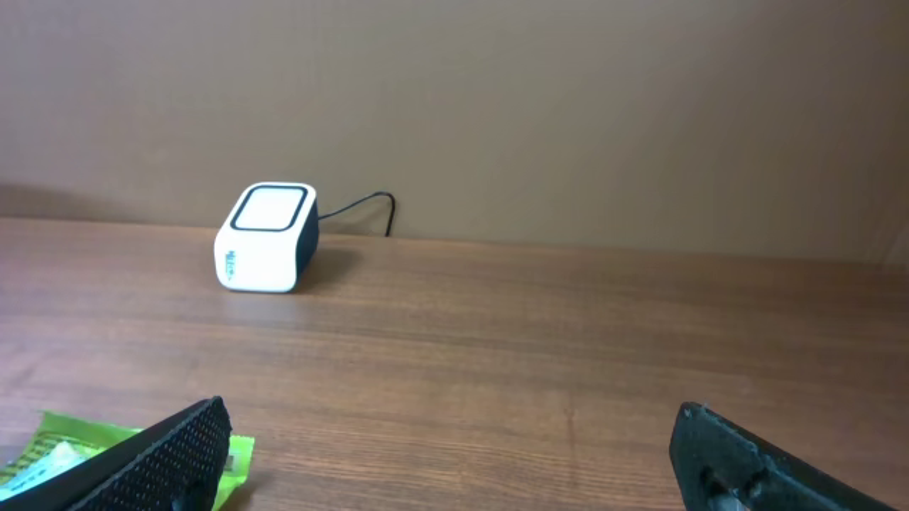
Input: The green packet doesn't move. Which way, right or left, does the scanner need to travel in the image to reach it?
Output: Left.
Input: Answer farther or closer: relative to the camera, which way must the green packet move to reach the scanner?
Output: Farther.
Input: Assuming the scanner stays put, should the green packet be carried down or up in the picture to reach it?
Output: Up.
